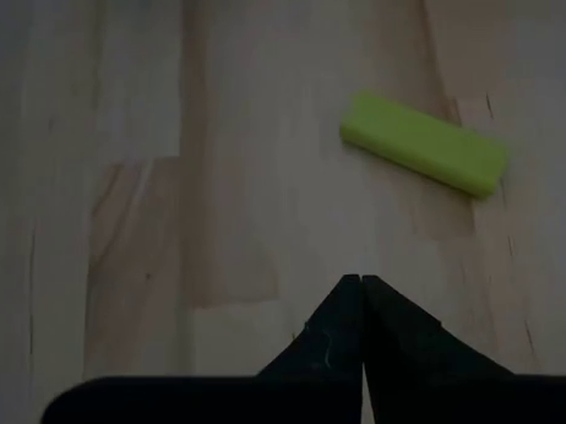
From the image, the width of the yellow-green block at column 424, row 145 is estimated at 1.0in.
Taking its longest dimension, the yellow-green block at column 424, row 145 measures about 3.0in.
